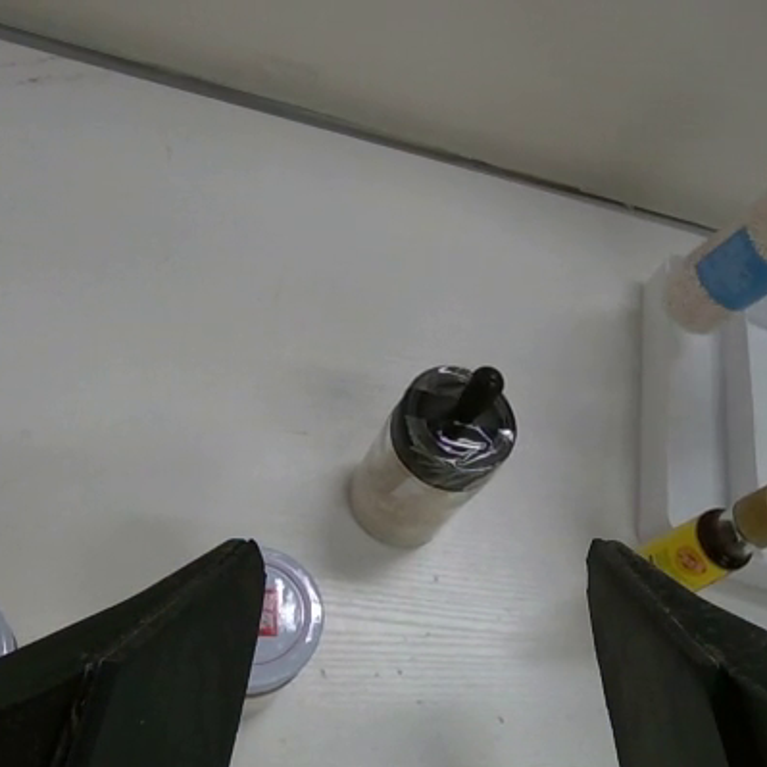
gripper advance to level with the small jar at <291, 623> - 2.7 in
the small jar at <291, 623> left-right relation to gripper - left
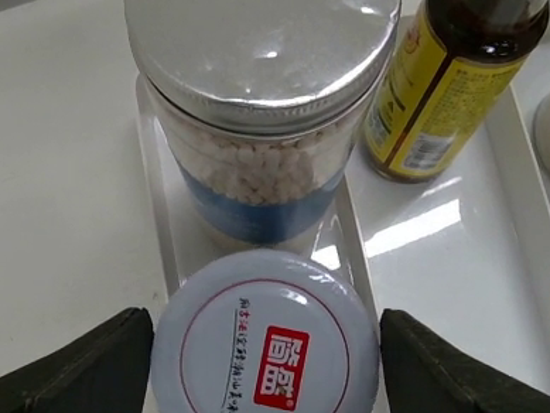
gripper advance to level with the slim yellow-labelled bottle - 2.7 in
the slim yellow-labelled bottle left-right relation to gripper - right
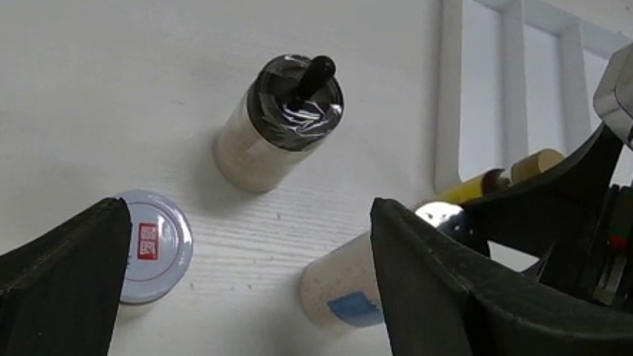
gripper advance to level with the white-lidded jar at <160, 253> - 2.7 in
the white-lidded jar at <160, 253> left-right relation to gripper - left
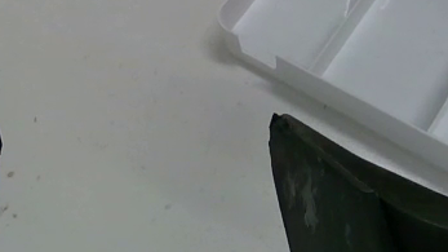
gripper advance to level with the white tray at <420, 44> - 6.2 in
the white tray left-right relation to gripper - right
